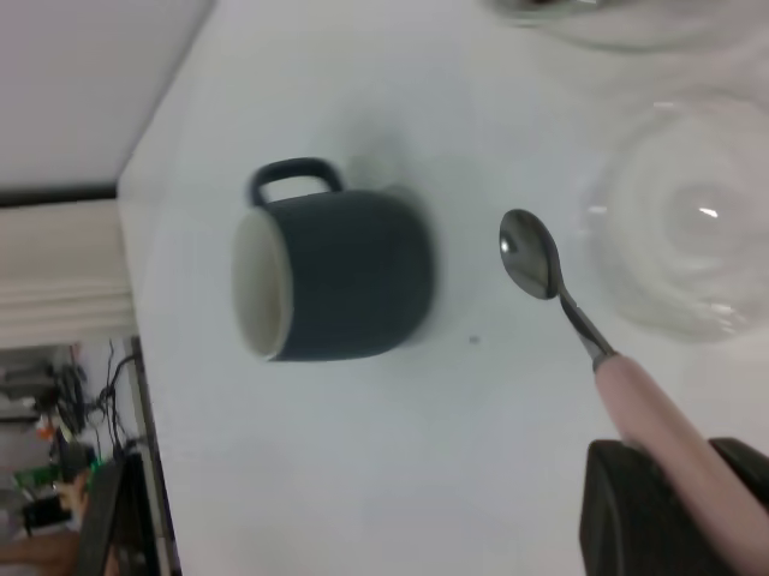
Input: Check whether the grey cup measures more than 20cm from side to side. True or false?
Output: false
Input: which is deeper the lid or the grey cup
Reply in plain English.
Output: Given the lid and the grey cup, the farther one from the lens is the grey cup.
